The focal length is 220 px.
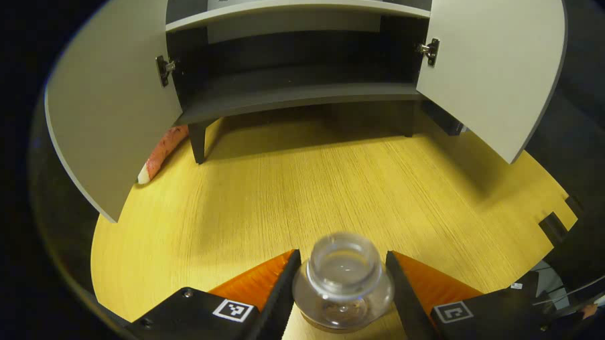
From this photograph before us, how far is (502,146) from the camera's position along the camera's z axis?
16.4cm

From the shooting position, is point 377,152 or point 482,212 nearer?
point 482,212

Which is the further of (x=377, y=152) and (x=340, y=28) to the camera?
(x=340, y=28)

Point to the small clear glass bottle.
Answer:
[343, 281]

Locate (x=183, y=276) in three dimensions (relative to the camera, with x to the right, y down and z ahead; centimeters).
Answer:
(-16.6, 15.4, 21.7)

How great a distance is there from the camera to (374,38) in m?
0.461

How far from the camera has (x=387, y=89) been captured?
317 millimetres

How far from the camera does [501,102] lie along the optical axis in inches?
6.02

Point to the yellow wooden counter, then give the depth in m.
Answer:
(334, 191), 0.302 m

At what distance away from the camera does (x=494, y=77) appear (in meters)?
0.153

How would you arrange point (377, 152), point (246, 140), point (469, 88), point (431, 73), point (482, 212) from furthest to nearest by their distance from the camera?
point (246, 140) > point (377, 152) > point (431, 73) > point (482, 212) > point (469, 88)

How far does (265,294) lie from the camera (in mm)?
92

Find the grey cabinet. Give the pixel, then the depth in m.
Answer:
(301, 50), 0.479 m

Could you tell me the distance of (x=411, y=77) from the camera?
13.47 inches

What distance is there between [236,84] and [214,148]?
152 millimetres

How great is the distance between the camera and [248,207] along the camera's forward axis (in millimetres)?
297

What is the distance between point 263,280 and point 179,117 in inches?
12.31

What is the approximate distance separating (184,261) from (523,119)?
456 millimetres

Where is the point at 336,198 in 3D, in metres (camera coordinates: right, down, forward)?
(0.047, 0.045, 0.292)

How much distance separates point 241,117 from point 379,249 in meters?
0.438
